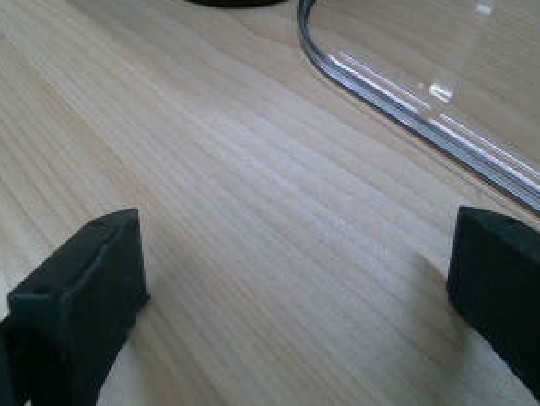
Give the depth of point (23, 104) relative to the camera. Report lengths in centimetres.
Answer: It's about 13.1 centimetres away.
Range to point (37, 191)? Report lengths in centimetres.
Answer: It's 11.5 centimetres away.
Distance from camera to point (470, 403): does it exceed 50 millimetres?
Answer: Yes
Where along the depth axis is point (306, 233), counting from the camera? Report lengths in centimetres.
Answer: The depth is 11.0 centimetres.
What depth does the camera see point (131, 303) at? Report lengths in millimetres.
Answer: 85 millimetres, roughly.
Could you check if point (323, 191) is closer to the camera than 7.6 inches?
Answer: Yes
